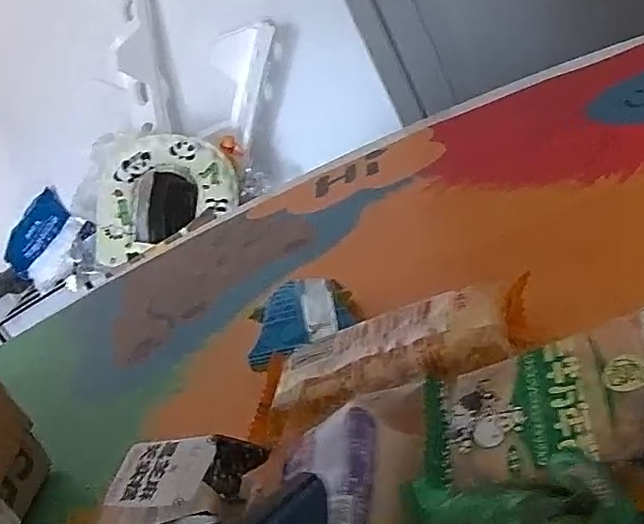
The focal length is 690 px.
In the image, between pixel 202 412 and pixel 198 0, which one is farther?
pixel 198 0

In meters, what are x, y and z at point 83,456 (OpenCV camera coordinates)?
(-0.129, 0.097, 0.344)

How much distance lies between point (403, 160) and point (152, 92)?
60.83 inches

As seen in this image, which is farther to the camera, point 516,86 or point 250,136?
point 250,136

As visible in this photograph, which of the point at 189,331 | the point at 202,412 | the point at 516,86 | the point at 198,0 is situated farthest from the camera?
the point at 198,0

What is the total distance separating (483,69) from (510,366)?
5.900 feet

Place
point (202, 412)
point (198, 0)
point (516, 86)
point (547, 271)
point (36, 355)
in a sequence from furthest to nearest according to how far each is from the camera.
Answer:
point (198, 0) → point (36, 355) → point (516, 86) → point (202, 412) → point (547, 271)

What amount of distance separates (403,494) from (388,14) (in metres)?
1.807

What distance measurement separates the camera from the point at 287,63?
189.3 cm

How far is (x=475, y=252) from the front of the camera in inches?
12.26

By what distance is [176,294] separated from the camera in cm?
47.2

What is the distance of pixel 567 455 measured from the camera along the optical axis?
0.158m

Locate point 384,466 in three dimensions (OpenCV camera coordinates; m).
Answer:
(0.015, 0.052, 0.173)

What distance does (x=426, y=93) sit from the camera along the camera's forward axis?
1.904m

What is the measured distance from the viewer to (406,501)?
0.534ft

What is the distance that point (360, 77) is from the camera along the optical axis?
1895mm

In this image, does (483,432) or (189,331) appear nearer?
(483,432)

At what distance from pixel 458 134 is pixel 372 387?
0.901 ft

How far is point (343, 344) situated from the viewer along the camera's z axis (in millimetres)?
249

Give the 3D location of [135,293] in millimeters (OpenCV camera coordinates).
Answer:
(-144, 22, 525)

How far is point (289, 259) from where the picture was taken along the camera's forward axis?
419 millimetres

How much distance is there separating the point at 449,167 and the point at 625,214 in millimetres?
155

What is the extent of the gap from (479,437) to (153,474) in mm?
117
